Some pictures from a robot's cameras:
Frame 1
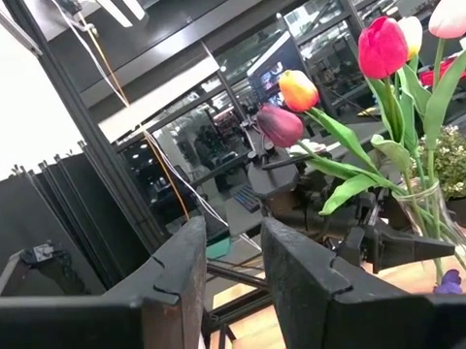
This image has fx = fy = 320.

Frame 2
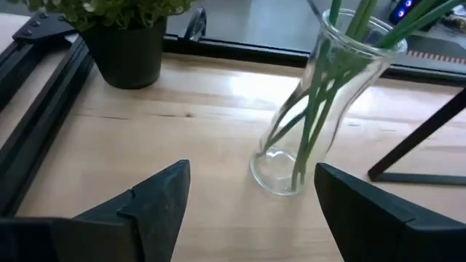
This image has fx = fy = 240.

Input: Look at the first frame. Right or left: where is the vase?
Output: right
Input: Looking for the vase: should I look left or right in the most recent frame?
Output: right
